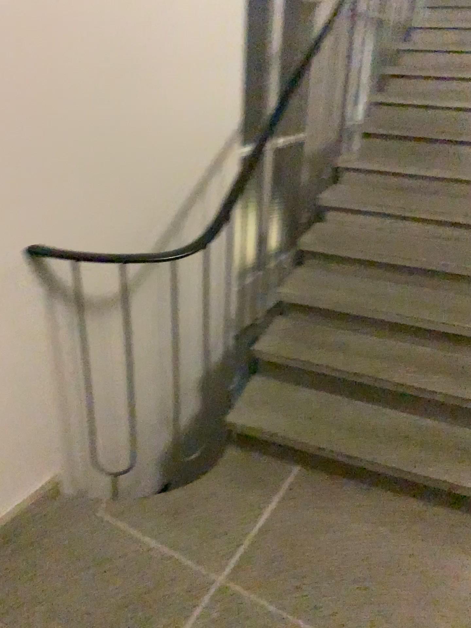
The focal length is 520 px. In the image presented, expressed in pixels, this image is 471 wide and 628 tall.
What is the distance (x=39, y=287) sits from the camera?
1602mm

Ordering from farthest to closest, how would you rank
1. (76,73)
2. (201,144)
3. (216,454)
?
(216,454)
(201,144)
(76,73)

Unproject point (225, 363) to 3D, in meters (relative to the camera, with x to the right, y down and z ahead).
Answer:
(-0.05, 0.30, 2.84)

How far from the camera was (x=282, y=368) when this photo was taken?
2.39 metres

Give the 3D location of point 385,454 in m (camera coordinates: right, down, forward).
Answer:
(0.56, 0.54, 1.94)

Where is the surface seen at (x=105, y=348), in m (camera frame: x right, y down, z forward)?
(-0.48, 0.15, 1.95)

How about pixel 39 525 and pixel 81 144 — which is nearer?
pixel 81 144

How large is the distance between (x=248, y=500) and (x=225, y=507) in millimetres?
87

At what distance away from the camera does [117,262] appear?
5.45 ft

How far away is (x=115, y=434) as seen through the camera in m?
2.14

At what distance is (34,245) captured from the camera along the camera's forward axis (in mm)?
1540

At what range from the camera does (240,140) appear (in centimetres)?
254

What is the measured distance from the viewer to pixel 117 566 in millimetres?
1606

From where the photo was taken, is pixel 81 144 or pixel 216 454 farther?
pixel 216 454

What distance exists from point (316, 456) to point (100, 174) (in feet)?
4.31

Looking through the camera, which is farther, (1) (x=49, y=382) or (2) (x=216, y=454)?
(2) (x=216, y=454)

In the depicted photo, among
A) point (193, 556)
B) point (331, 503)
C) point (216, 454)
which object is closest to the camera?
point (193, 556)

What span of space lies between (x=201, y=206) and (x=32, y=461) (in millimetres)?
1241

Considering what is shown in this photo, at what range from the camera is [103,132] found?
1679 mm

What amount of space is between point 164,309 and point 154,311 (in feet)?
0.23

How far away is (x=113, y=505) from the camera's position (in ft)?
6.07

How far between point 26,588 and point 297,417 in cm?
110

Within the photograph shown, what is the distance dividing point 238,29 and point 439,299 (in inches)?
59.1
